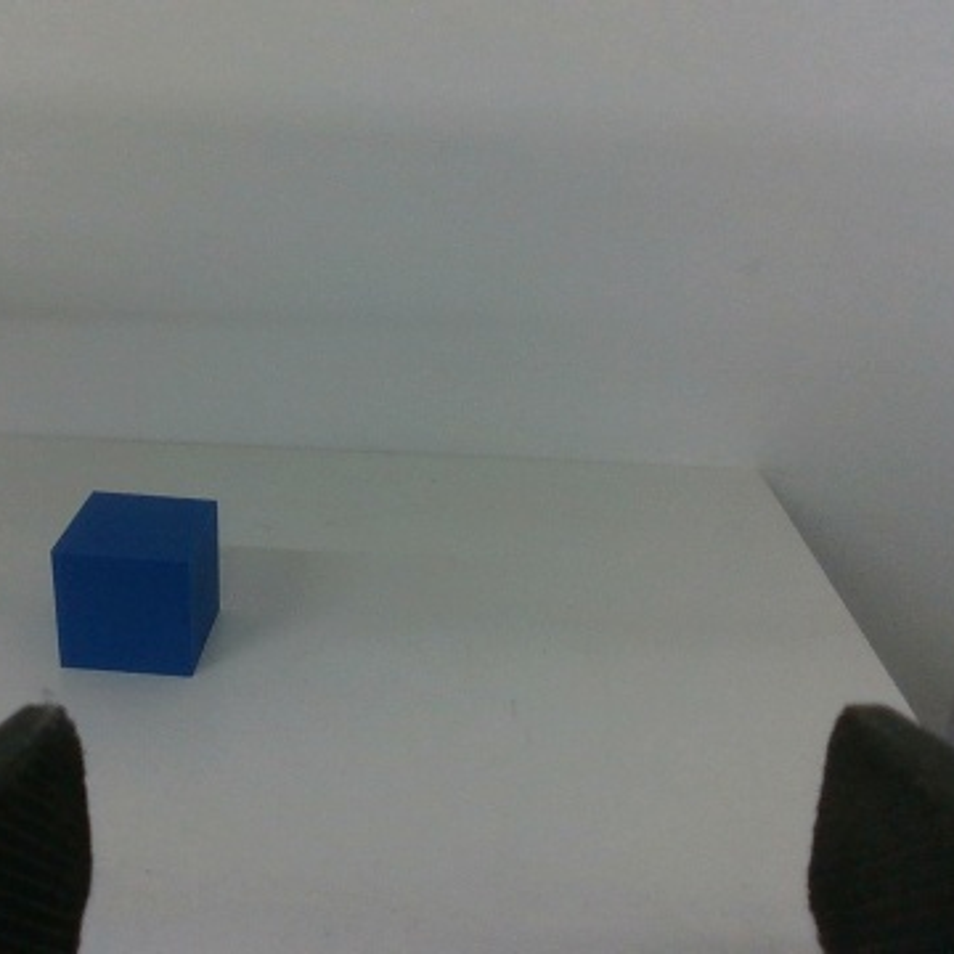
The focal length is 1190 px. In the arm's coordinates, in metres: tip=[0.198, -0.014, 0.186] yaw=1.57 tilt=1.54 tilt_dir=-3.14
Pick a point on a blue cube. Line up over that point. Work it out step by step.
Blue cube: at (136, 584)
Spot straight below the gripper: below the image
Gap right in the image ~ -0.094 m
Gap up in the image ~ 0.291 m
Image right, in the arm's axes = (cos(yaw), sin(yaw)) = (cos(1.57), sin(1.57)) = (0.001, 1.000)
Image up, in the arm's axes = (-sin(yaw), cos(yaw)) = (-1.000, 0.001)
Move = gap right * image right + gap up * image up = -0.094 * (0.001, 1.000) + 0.291 * (-1.000, 0.001) = (-0.291, -0.094) m
Goal = tip + move = (0.198, -0.014) + (-0.291, -0.094) = (-0.093, -0.108) m
Distance to move = sqrt((-0.291)**2 + (-0.094)**2) = 0.306 m
Already lined up (within 0.02 m)? 0.306 >= 0.02, so no
